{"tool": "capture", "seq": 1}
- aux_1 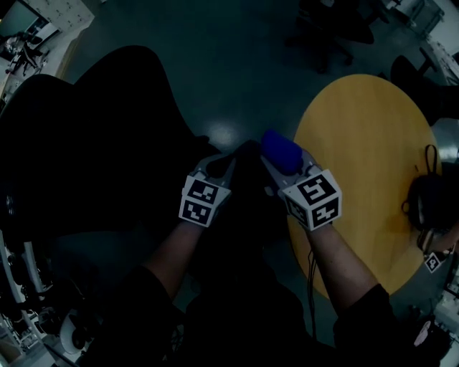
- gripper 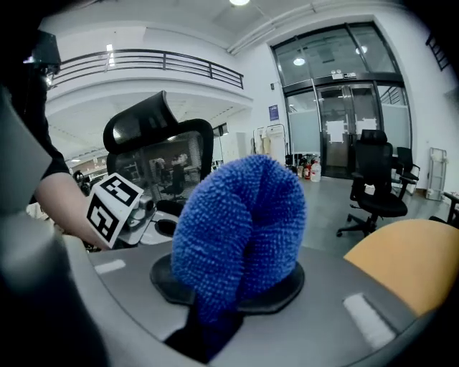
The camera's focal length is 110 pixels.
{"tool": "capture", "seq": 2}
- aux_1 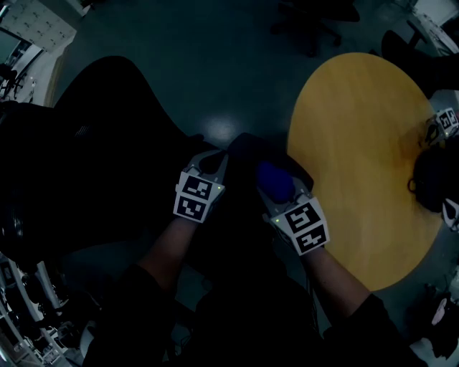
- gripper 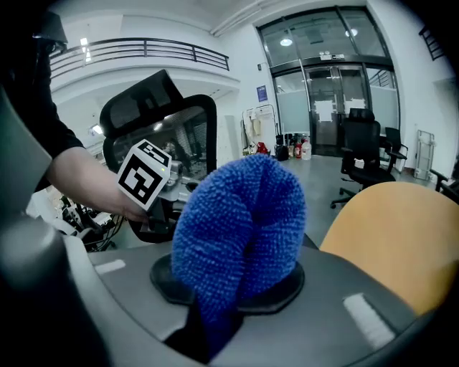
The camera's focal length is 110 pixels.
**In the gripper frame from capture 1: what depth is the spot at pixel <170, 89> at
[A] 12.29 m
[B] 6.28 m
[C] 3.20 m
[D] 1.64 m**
D

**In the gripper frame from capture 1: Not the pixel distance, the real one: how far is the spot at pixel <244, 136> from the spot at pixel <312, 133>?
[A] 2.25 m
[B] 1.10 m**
A

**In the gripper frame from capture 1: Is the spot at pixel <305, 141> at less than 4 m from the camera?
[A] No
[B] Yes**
B

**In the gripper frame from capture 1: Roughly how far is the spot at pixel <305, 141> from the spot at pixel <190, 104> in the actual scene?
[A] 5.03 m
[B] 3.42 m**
B

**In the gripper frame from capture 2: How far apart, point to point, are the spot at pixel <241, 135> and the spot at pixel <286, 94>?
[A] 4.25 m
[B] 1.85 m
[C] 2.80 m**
B

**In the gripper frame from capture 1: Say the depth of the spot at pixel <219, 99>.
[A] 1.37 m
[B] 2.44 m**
B

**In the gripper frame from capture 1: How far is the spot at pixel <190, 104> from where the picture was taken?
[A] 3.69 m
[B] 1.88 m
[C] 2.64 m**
C

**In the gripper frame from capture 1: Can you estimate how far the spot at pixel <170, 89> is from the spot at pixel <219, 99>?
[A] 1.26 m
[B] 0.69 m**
A

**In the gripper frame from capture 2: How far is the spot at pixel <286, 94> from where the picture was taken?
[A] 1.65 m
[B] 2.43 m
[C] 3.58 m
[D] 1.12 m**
B

